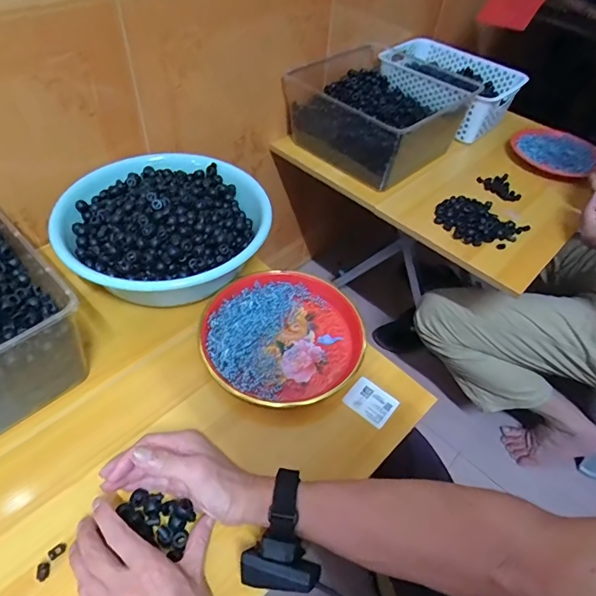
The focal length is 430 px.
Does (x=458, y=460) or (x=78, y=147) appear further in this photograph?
(x=458, y=460)

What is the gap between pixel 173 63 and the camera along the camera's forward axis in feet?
2.107

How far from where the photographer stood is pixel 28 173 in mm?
616

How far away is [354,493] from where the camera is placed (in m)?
0.399

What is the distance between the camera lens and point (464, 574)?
0.348 meters

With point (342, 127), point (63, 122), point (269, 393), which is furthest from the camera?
point (342, 127)

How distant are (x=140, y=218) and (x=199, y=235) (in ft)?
0.261

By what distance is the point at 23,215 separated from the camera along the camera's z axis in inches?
24.96

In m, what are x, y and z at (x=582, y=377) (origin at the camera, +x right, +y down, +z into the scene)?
(0.501, 0.139, 0.766)

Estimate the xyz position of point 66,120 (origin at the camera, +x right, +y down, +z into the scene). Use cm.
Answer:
(-31.8, -24.4, 59.7)

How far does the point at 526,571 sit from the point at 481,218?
55.9 centimetres

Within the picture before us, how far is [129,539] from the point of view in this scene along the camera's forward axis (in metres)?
0.389

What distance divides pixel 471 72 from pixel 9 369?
0.961 m

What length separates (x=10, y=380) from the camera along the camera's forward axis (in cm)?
45.2

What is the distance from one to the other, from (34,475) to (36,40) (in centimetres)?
51.2

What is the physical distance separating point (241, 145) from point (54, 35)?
38.9 cm

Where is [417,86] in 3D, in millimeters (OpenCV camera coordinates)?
(237, -419, 863)

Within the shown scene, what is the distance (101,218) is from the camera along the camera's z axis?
0.595m

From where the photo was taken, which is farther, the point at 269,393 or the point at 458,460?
the point at 458,460

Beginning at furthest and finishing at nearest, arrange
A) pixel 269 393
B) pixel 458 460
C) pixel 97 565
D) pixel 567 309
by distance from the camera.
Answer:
pixel 458 460 > pixel 567 309 > pixel 269 393 > pixel 97 565

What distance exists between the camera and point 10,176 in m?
0.603

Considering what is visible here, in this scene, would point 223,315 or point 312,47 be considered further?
point 312,47
